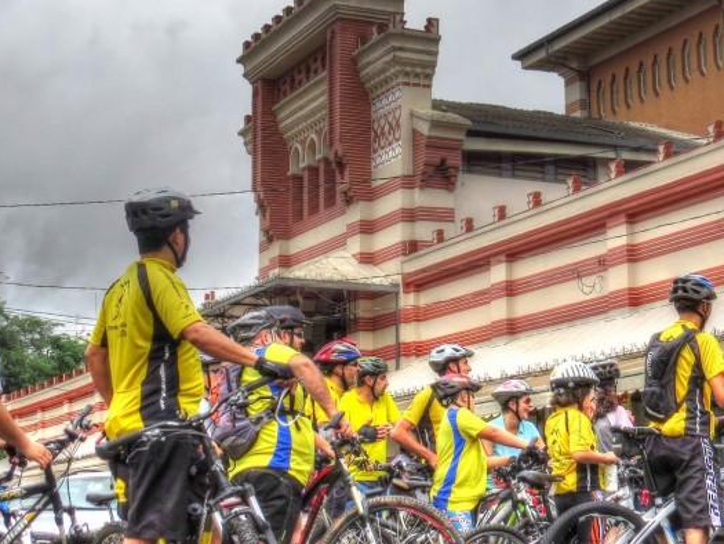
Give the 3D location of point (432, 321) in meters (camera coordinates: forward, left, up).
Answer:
(33.24, -1.50, -1.04)

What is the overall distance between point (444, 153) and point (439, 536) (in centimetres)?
2764

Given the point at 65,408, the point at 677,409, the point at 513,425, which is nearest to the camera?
the point at 677,409

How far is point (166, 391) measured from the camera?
588cm

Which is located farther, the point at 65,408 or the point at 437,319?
the point at 65,408

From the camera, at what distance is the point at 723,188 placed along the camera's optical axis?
25.7 meters

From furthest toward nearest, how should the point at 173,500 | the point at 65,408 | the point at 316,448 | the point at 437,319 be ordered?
the point at 65,408, the point at 437,319, the point at 316,448, the point at 173,500

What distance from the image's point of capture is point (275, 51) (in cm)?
3870

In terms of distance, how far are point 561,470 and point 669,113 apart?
29.8m

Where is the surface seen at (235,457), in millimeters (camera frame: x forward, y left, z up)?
(7856, 634, -930)

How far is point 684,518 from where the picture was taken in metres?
7.75

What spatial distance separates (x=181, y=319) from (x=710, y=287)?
3.38m

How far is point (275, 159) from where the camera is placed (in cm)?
3966

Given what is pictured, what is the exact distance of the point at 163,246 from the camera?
6.02m

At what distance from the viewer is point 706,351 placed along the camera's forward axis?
7865 millimetres

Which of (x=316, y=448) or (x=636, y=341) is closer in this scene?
(x=316, y=448)

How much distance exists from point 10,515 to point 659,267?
2008 cm

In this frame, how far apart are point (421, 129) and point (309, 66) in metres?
5.06

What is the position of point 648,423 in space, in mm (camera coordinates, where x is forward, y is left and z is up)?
(8186, -1521, -801)

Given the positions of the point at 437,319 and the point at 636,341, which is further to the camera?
the point at 437,319

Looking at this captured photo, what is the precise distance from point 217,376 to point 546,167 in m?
26.6

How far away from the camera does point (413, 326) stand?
1321 inches

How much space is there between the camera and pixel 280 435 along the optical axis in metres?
8.27
